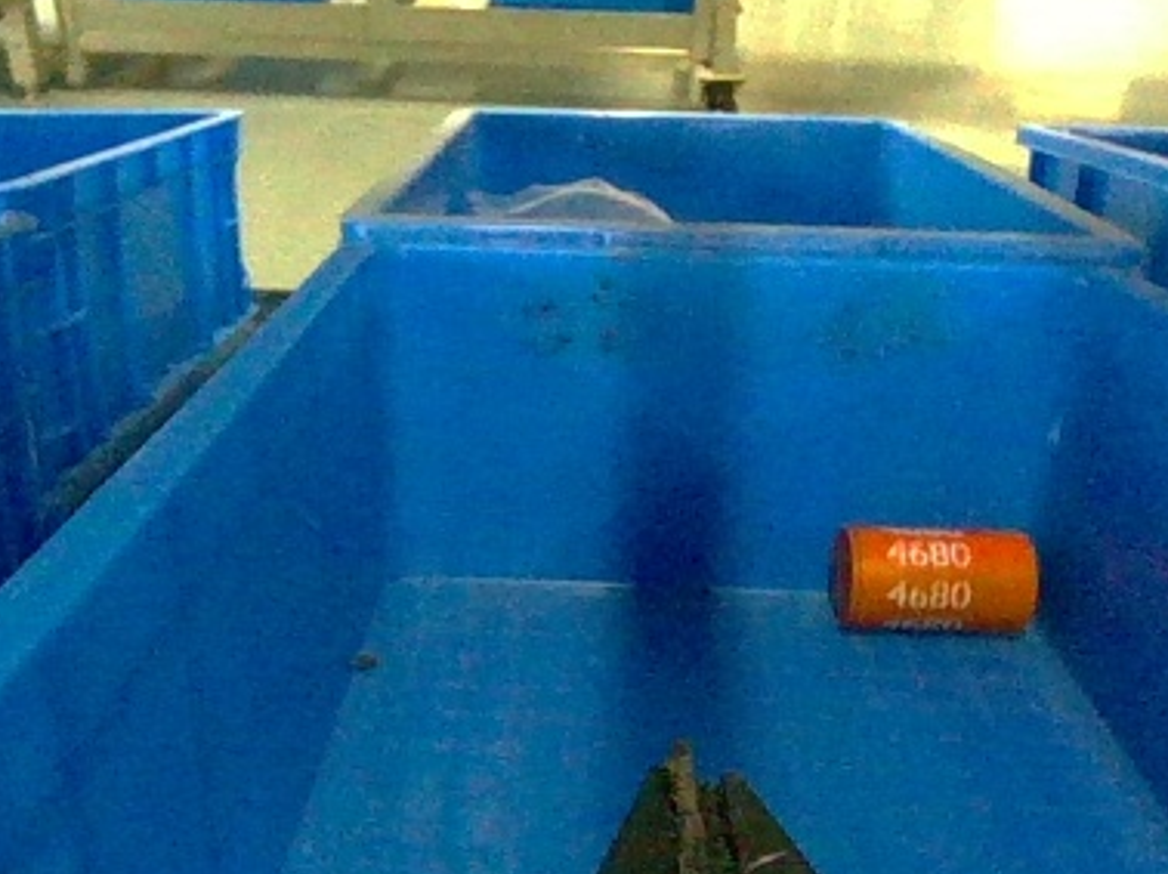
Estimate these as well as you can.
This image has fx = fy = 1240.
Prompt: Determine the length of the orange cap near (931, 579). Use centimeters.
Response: about 8.4 cm

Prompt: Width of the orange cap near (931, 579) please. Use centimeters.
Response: about 4.3 cm

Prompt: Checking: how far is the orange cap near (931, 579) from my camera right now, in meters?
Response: about 0.518 m

